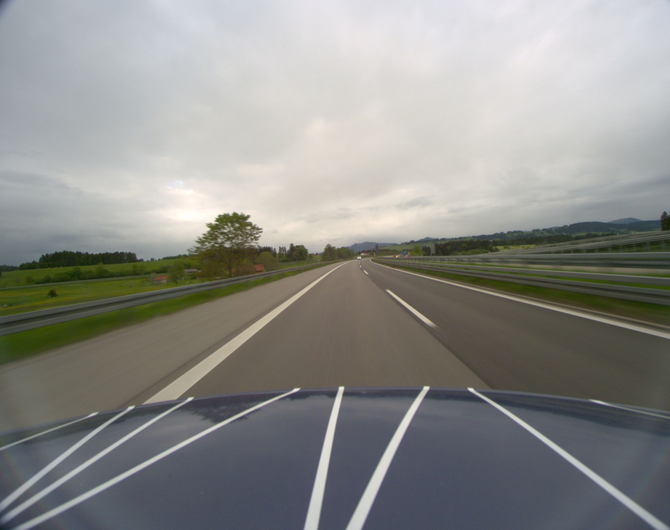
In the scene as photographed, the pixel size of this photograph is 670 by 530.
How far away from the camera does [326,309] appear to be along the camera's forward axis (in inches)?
323

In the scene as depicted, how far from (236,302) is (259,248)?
1999 cm

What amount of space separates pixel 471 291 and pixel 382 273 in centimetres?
1308

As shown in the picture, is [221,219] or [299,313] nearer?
[299,313]

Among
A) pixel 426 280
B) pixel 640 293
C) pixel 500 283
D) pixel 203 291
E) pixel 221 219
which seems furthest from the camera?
pixel 221 219

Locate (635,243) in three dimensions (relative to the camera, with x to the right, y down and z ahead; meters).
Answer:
(59.49, -4.31, 48.06)

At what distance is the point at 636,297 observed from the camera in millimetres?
5413

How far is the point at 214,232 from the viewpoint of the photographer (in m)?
25.3

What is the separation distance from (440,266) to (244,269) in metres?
19.6

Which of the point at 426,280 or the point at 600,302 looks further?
the point at 426,280

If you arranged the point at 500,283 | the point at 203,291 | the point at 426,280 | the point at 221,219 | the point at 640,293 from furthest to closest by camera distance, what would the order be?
the point at 221,219, the point at 426,280, the point at 500,283, the point at 203,291, the point at 640,293

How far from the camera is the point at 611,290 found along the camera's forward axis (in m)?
6.78

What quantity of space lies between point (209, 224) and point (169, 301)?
2219cm

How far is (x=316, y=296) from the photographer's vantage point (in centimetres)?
1099

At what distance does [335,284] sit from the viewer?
51.2 feet

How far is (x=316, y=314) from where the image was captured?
755 centimetres

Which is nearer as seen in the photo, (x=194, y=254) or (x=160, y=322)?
(x=160, y=322)

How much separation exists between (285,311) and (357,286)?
6378mm

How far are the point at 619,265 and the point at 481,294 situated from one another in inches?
172

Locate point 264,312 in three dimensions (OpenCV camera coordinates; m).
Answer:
(-2.23, 1.50, 7.99)

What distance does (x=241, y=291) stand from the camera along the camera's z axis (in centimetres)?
1316

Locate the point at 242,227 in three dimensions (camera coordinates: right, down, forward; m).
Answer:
(-9.67, -3.96, 26.59)

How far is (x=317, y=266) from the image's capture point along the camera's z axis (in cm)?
4114
